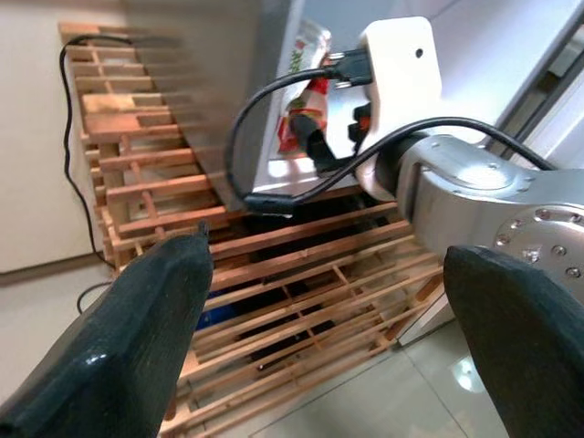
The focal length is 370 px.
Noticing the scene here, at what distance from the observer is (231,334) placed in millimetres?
473

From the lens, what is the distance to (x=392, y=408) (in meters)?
0.869

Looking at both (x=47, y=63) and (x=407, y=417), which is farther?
(x=407, y=417)

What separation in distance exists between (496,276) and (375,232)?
322 millimetres

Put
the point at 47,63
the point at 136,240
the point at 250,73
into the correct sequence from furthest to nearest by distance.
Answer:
1. the point at 47,63
2. the point at 136,240
3. the point at 250,73

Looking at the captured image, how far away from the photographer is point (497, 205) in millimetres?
171

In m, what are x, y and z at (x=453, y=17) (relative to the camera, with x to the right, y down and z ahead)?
(0.216, -0.272, 0.494)

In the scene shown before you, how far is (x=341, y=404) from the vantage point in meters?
0.852

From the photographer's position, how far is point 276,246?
36.4 cm

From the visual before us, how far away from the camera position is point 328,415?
83.1 cm

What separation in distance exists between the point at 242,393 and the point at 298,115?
25.41 inches

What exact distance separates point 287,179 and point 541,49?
0.340 m

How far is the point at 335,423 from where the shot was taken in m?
0.824

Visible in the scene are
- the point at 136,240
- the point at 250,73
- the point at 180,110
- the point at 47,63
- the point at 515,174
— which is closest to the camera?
the point at 515,174

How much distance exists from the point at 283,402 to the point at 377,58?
805 mm

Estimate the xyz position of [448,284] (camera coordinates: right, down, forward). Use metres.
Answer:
(0.042, 0.018, 0.100)

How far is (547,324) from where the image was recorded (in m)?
0.064

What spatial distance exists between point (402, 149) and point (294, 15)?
10.4cm

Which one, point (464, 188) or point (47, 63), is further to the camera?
point (47, 63)

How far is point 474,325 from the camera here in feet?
0.286

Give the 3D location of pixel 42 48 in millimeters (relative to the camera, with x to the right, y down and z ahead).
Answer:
(-374, -253, 545)

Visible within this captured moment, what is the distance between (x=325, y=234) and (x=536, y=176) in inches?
9.26
